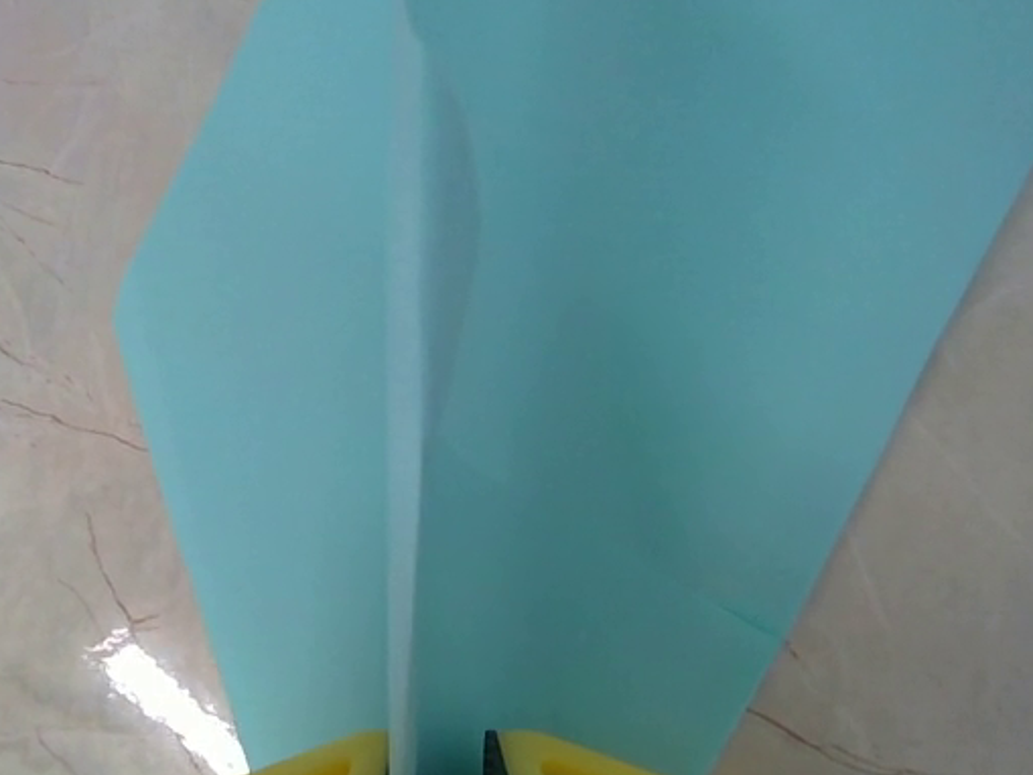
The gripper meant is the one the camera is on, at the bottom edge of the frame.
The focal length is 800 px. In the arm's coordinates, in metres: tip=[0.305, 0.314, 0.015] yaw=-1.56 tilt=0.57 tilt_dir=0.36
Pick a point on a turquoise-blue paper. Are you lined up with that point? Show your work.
Turquoise-blue paper: at (540, 295)
Where the gripper would land: (454, 762)
Error right in the picture: about 0.012 m
Error up in the picture: about 0.056 m
Picture right, in the arm's axes = (cos(yaw), sin(yaw)) = (cos(-1.56), sin(-1.56)) = (0.011, -1.000)
Picture up, in the arm's axes = (-sin(yaw), cos(yaw)) = (1.000, 0.011)
Move = error right * picture right + error up * picture up = 0.012 * (0.011, -1.000) + 0.056 * (1.000, 0.011) = (0.056, -0.011) m
New position = tip + move = (0.305, 0.314) + (0.056, -0.011) = (0.361, 0.303) m
Length of the move = sqrt(0.056^2 + (-0.011)^2) = 0.057 m
Lined up (within 0.02 m)? 0.057 >= 0.02, so no
